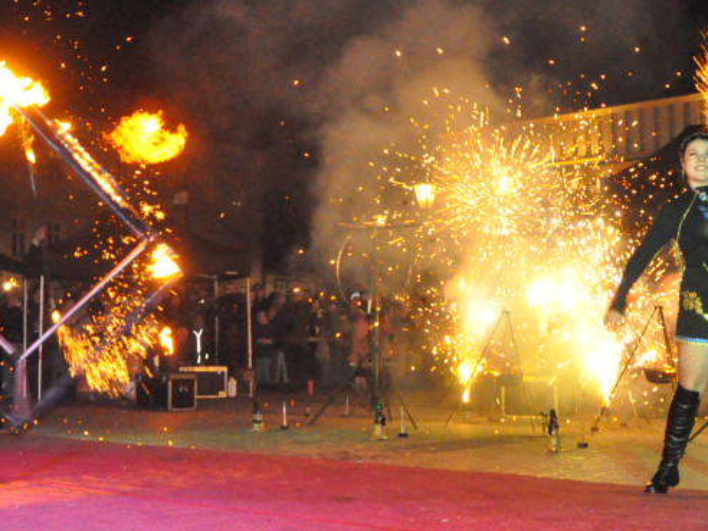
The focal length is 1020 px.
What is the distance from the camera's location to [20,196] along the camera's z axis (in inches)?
1728

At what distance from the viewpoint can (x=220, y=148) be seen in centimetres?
2598

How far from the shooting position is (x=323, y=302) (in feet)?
73.9

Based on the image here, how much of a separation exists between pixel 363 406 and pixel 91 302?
237 inches

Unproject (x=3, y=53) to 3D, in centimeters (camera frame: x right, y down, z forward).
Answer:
(-510, -309, 1453)

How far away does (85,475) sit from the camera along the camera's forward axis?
697 centimetres

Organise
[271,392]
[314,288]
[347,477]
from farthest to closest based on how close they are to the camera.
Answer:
[314,288] > [271,392] > [347,477]

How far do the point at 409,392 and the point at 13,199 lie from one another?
1117 inches

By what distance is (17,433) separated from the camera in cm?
993

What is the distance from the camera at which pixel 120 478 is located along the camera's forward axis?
6822 millimetres

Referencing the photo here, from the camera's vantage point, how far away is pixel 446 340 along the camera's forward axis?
1888cm

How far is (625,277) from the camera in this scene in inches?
248

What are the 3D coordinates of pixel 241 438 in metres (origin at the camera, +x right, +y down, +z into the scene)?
(-1.11, 1.69, 9.91)

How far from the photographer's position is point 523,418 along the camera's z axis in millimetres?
12850

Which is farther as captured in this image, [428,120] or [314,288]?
[314,288]

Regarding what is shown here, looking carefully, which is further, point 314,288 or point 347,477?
point 314,288

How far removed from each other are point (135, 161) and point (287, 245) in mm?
5988

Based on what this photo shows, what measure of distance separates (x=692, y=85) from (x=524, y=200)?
12.0 feet

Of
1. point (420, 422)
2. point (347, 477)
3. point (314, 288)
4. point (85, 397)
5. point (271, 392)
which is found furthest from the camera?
point (314, 288)

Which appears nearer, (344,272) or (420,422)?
(420,422)

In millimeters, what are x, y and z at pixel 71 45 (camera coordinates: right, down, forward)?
(-4061, -3167, 14429)

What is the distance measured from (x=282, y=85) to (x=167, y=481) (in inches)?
572

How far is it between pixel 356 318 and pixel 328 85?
574 cm
